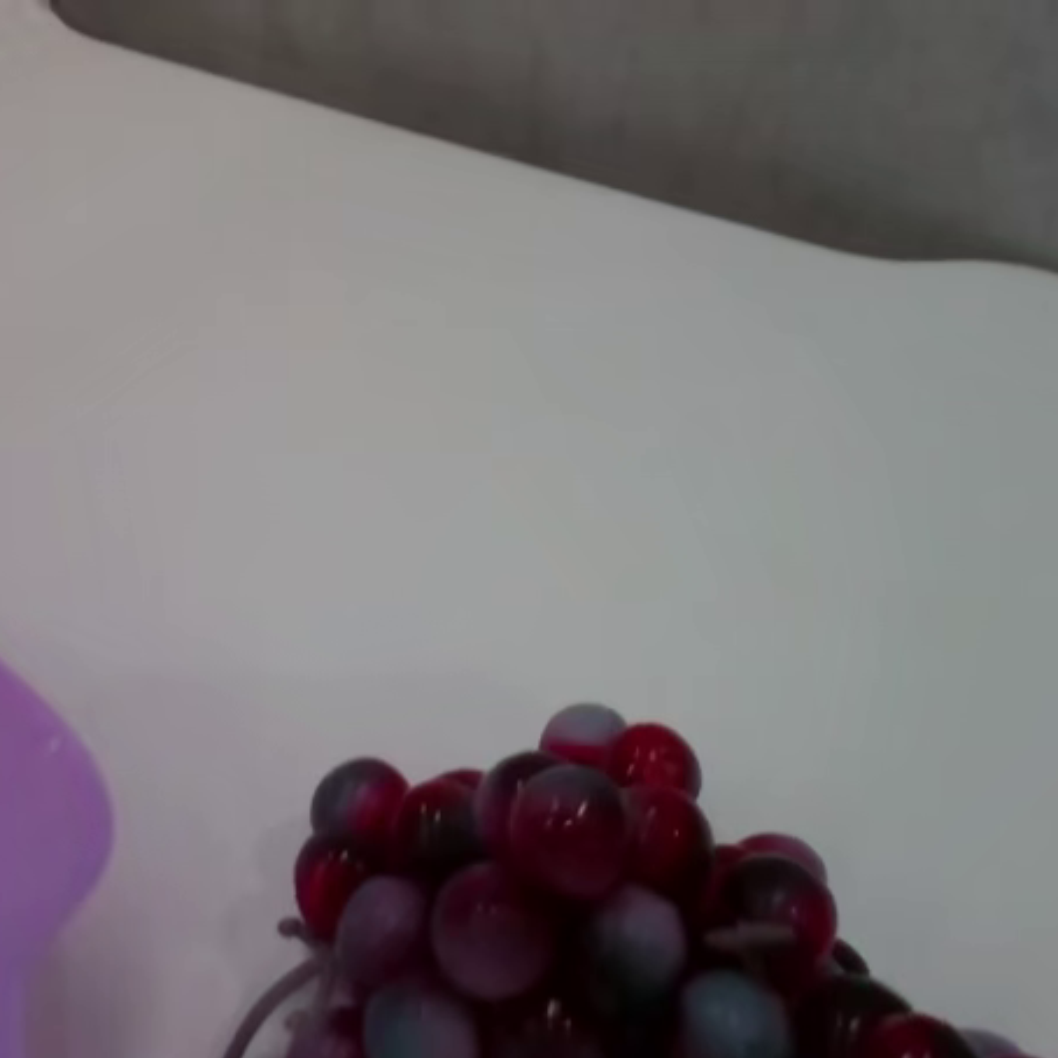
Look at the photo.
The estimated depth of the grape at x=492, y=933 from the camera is 21 centimetres.
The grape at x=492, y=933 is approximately 2 centimetres in width.
